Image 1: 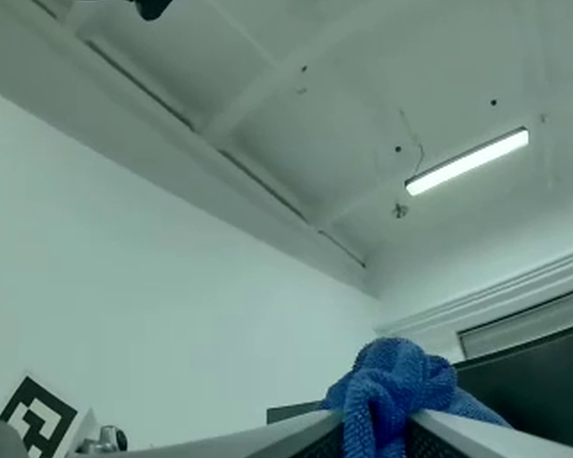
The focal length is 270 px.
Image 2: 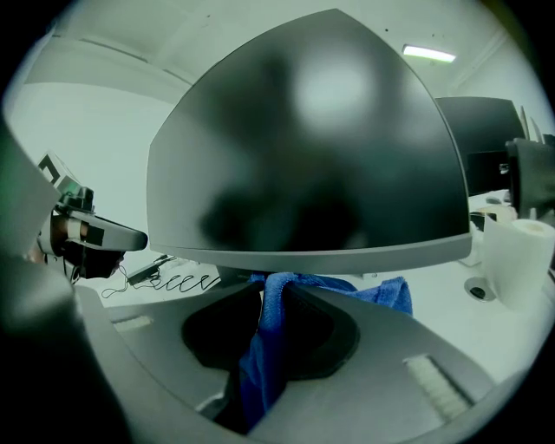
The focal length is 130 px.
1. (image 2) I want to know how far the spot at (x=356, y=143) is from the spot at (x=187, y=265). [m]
0.6 m.
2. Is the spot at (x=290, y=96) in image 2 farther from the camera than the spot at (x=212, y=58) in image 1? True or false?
False.
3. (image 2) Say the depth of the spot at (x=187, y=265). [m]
0.5 m.
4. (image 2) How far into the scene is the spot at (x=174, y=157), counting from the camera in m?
0.2 m.
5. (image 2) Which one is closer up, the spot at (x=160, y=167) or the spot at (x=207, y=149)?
The spot at (x=207, y=149).
